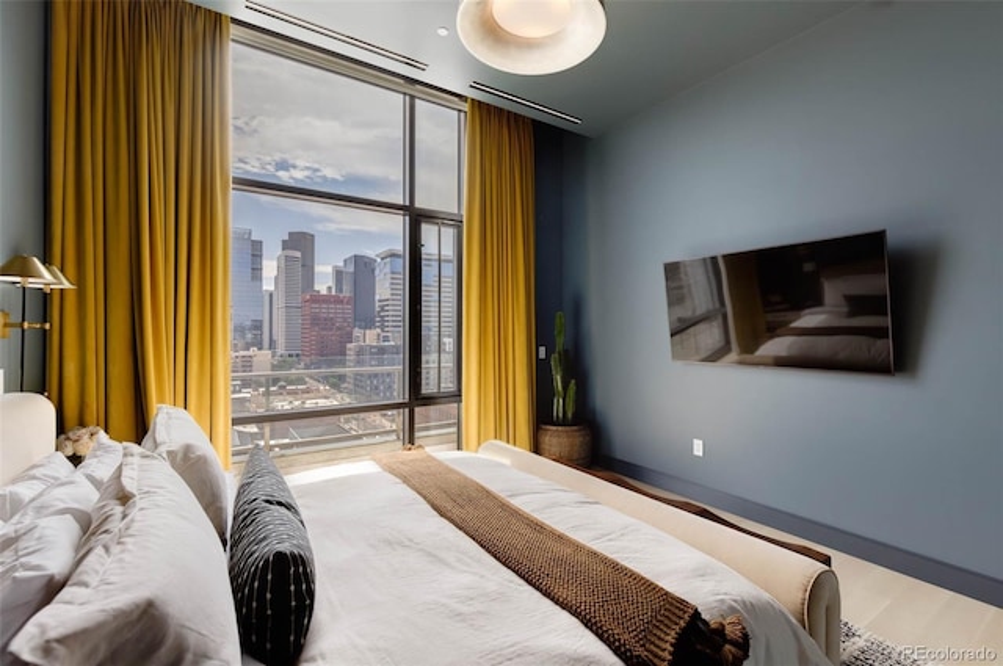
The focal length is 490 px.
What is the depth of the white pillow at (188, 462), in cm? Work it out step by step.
Edge pixels: (159, 405), (225, 546)
Real span ~ 44.7 cm
Span in the image = sqrt((225 - 159)**2 + (546 - 405)**2) = 156 px
Distance = focal length * real span / span in the image = 490 * 44.7 / 156 = 140.4 cm
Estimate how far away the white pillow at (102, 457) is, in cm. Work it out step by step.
Edge pixels: (118, 442), (91, 484)
Real span ~ 15.3 cm
Span in the image = sqrt((118 - 91)**2 + (484 - 442)**2) = 50 px
Distance = focal length * real span / span in the image = 490 * 15.3 / 50 = 149.9 cm
